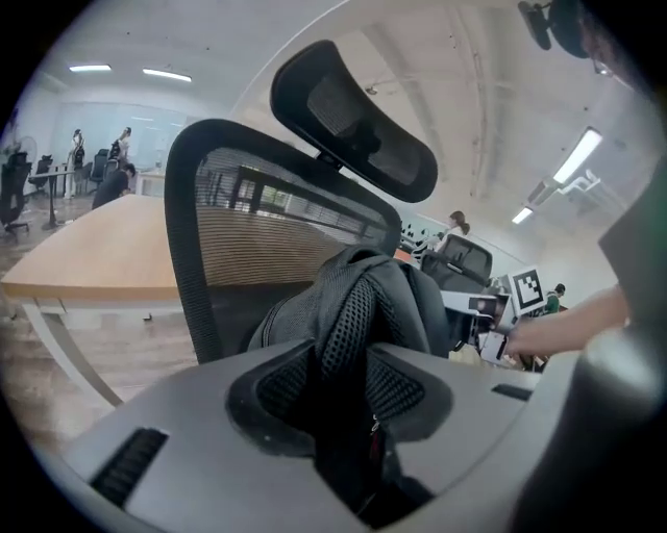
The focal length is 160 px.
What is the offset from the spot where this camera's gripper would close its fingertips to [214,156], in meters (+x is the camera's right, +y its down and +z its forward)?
(-0.171, -0.197, 0.042)

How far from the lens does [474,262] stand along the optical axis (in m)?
0.694

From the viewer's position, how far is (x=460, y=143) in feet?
8.481

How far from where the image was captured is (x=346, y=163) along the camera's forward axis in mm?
240

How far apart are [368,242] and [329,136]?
0.932 feet

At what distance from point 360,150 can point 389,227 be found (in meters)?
0.253

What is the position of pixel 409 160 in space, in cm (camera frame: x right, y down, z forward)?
(15.4, -22.4, 28.6)

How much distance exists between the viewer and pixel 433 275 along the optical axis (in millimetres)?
920

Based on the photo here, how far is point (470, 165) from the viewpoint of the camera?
310.0 centimetres

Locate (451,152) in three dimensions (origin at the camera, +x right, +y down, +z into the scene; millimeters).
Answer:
(3045, -3003, 3117)

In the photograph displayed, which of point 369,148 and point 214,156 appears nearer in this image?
point 214,156

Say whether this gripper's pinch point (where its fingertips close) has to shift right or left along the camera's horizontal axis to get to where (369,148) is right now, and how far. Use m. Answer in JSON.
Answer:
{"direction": "right", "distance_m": 0.050}

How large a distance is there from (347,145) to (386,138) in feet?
0.316

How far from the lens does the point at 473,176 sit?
330.6 cm

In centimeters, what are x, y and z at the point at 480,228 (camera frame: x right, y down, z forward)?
(519.9, -132.0, 447.6)

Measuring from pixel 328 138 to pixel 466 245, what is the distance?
2.885 feet

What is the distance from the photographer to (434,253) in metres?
0.910

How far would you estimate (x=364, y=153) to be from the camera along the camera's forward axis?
246 mm

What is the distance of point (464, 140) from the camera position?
240.0 cm

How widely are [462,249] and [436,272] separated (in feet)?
0.724

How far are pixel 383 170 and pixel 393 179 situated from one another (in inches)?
1.29
